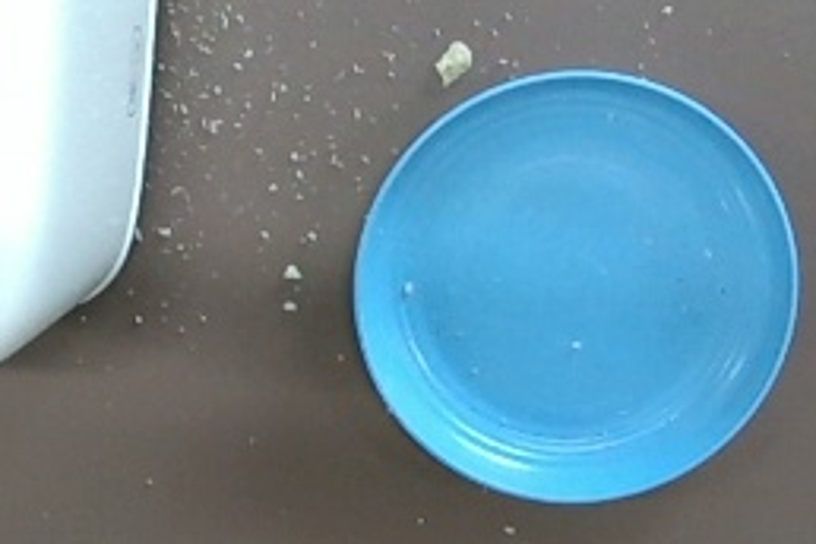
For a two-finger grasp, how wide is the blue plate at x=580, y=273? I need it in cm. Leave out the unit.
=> 19.8
